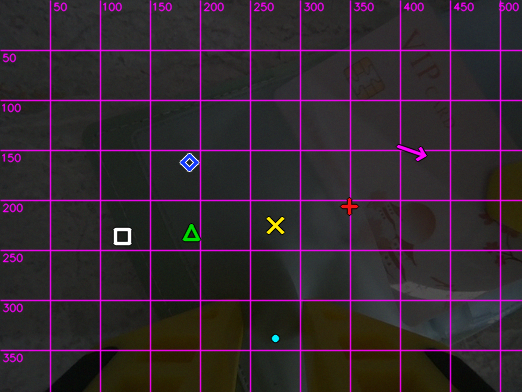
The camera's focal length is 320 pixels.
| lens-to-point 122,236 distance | 9.3 centimeters. |
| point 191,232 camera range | 9.3 centimeters. |
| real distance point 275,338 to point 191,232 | 4.0 centimeters. |
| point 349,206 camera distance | 9.6 centimeters. |
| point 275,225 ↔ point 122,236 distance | 4.5 centimeters. |
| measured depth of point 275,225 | 9.5 centimeters. |
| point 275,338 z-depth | 9.6 centimeters. |
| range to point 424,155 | 9.5 centimeters. |
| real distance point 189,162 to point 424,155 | 7.0 centimeters. |
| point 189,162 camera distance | 9.4 centimeters. |
